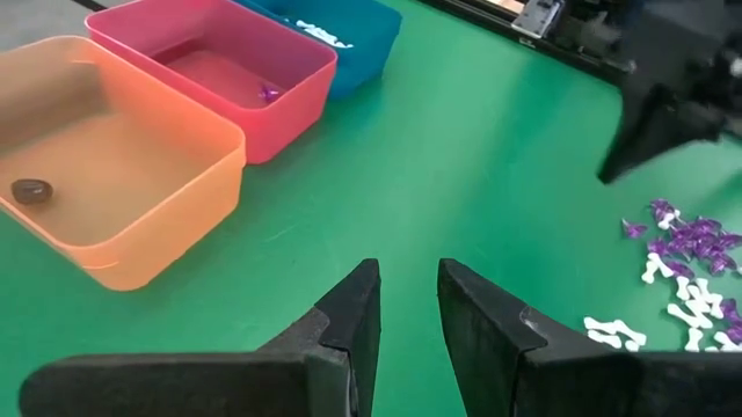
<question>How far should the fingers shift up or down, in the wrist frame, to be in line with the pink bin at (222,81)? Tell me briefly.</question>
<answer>Jog 50 millimetres up.</answer>
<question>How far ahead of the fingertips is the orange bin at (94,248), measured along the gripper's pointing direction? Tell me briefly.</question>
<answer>83 millimetres.</answer>
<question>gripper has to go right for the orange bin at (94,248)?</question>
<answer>No</answer>
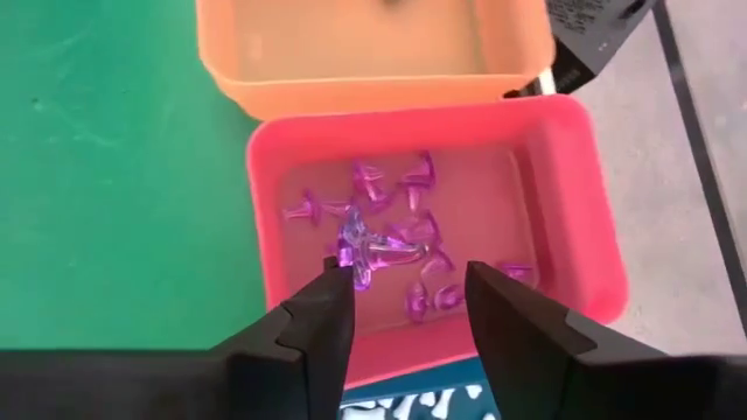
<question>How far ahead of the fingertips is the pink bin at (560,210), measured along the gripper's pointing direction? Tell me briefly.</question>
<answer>123 millimetres.</answer>
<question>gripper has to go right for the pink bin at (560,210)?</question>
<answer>Yes</answer>
